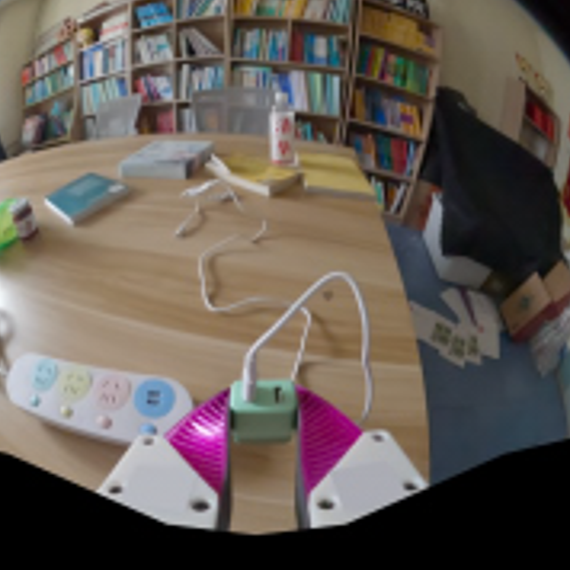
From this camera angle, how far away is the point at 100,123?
1713 mm

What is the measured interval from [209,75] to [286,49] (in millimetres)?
598

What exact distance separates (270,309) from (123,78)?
8.076ft

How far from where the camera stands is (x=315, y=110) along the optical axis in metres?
1.66

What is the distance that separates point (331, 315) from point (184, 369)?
20.3 cm

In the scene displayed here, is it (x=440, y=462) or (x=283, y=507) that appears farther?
(x=440, y=462)

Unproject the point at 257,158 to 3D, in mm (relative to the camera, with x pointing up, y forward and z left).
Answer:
(354, 727, 70)

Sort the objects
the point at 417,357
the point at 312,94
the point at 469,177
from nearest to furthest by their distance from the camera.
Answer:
the point at 417,357 < the point at 469,177 < the point at 312,94

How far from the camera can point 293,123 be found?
0.63 meters

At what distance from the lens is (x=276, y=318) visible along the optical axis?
36.2 centimetres

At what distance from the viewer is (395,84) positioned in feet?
4.78

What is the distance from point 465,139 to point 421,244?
2.951ft

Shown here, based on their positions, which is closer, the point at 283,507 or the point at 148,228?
the point at 283,507

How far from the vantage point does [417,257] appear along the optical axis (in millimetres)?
1825

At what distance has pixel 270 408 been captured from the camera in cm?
12.2

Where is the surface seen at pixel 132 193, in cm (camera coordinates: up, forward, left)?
(22.3, 58.1, 36.3)

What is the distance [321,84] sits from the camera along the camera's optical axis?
1.52 m

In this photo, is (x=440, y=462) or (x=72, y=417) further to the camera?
(x=440, y=462)

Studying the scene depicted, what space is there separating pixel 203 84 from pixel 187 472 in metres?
2.24

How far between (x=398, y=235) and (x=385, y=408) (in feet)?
6.40

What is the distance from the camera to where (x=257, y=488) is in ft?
0.69

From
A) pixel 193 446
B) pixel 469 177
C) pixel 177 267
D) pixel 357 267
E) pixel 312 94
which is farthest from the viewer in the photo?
pixel 312 94

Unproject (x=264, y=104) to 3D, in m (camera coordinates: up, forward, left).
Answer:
(1.039, 1.366, 0.094)
